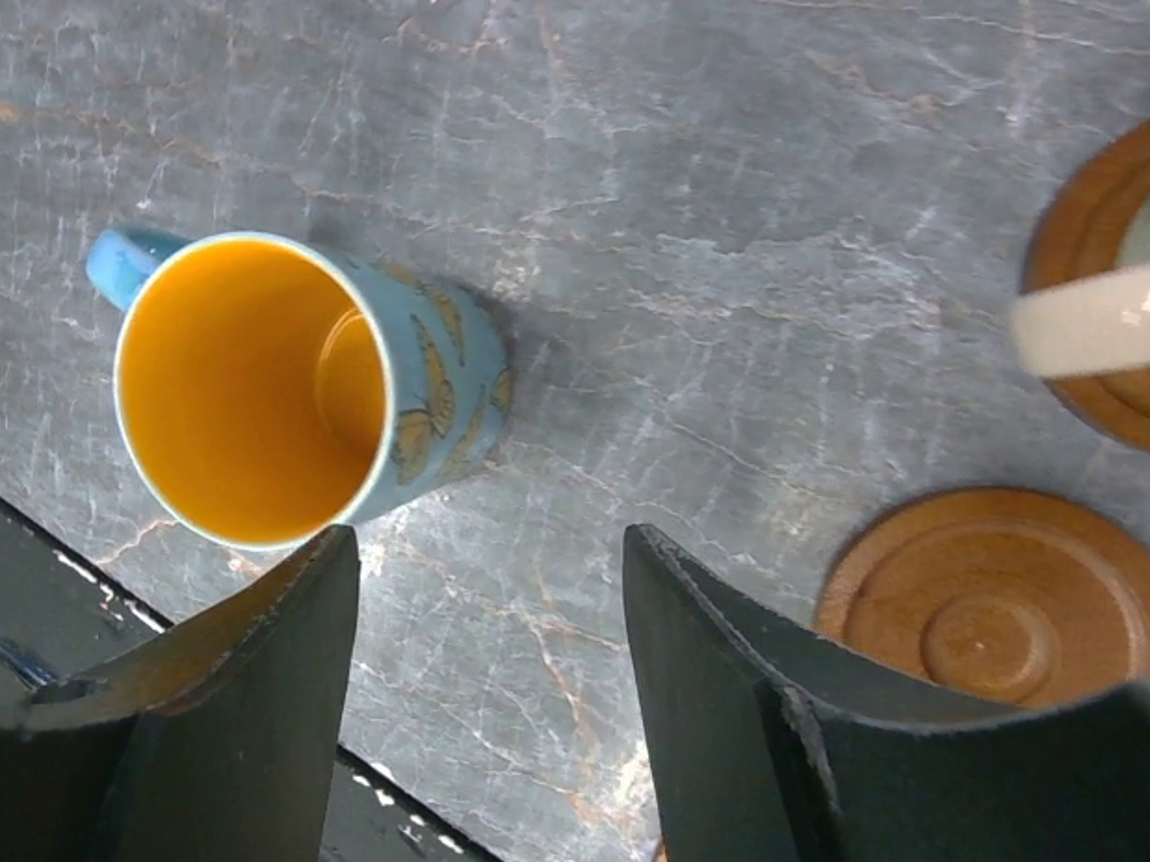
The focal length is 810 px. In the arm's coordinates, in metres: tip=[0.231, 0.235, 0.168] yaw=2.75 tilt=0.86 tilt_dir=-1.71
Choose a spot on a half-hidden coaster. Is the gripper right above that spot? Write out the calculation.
Half-hidden coaster: pixel (996, 593)
Going straight down, the gripper lands at: (614, 469)
Error right in the picture: about 0.127 m
Error up in the picture: about -0.037 m
Picture right, in the arm's axes = (cos(yaw), sin(yaw)) = (cos(2.75), sin(2.75)) = (-0.924, 0.382)
Picture up, in the arm's axes = (-sin(yaw), cos(yaw)) = (-0.382, -0.924)
Move = error right * picture right + error up * picture up = 0.127 * (-0.924, 0.382) + (-0.037) * (-0.382, -0.924) = (-0.103, 0.083) m
New position = tip + move = (0.231, 0.235) + (-0.103, 0.083) = (0.128, 0.318) m
Length of the move = sqrt((-0.103)^2 + 0.083^2) = 0.132 m
Lined up (within 0.02 m)? 0.132 >= 0.02, so no
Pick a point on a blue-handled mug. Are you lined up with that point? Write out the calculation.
Blue-handled mug: pixel (313, 376)
Going straight down, the gripper lands at: (614, 469)
Error right in the picture: about -0.115 m
Error up in the picture: about 0.035 m
Picture right, in the arm's axes = (cos(yaw), sin(yaw)) = (cos(2.75), sin(2.75)) = (-0.924, 0.382)
Picture up, in the arm's axes = (-sin(yaw), cos(yaw)) = (-0.382, -0.924)
Move = error right * picture right + error up * picture up = -0.115 * (-0.924, 0.382) + 0.035 * (-0.382, -0.924) = (0.093, -0.076) m
New position = tip + move = (0.231, 0.235) + (0.093, -0.076) = (0.324, 0.159) m
Length of the move = sqrt(0.093^2 + (-0.076)^2) = 0.120 m
Lined up (within 0.02 m)? 0.120 >= 0.02, so no
